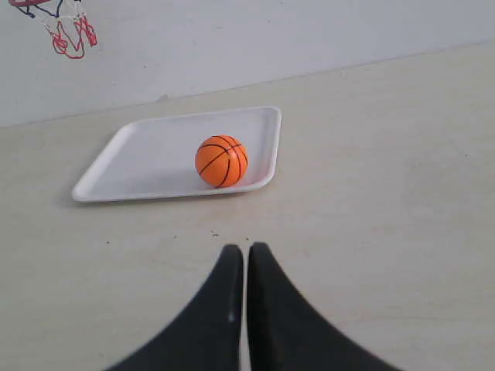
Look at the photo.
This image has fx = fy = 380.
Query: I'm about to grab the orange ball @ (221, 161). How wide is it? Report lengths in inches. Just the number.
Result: 2.3
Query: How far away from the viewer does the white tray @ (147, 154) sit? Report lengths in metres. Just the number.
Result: 0.549
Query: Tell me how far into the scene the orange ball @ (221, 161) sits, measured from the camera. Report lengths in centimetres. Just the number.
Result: 41.3
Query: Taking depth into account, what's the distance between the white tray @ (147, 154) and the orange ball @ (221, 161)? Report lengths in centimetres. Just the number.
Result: 17.9
